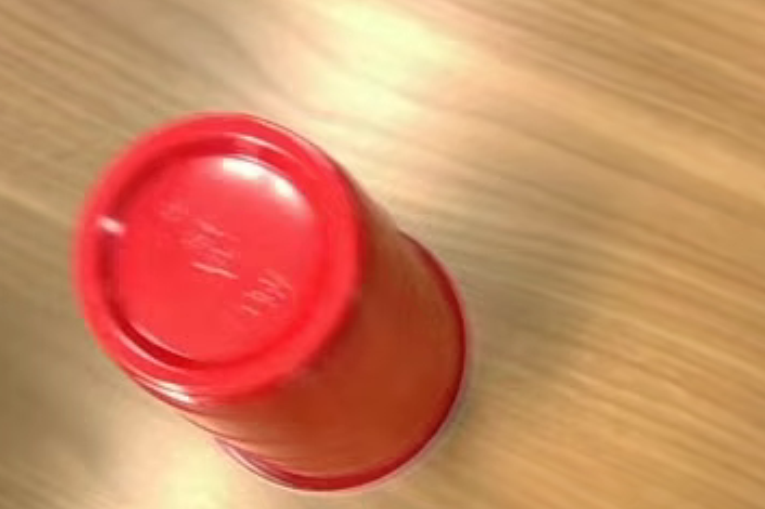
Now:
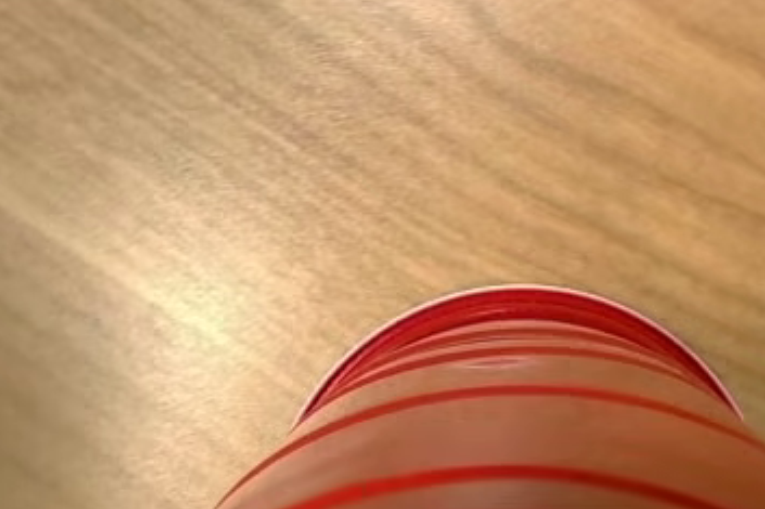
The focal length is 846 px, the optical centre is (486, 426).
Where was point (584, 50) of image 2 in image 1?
[343, 106]
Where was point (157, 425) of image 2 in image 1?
hidden
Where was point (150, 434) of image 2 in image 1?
hidden
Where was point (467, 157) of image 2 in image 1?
hidden
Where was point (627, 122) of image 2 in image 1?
[369, 136]
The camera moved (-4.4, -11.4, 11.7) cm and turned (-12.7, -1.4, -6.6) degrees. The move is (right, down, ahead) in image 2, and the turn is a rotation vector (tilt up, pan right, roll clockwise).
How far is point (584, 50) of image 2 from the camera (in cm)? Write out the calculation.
Match in image 1: (343, 106)
Lens distortion: small
Without the rotation = (343, 106) rotated by (12.7, 1.4, 6.6) degrees = (402, -146)
Shift in y = -146 - 50 = -196 px
Pixels from centre = -146 - 426 = -572 px
Depth = (focal length * move down - pixels from centre * move ahead) / shift = (846 * (-11.4) - (-572) * 11.7) / (-196) = (-9644.4 - (-6692.4)) / (-196) = -2952 / (-196) = 15.1 cm
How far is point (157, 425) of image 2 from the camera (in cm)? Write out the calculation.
Match in image 1: hidden, so can't triangulate
Depth by eye ≈ 16.0 cm
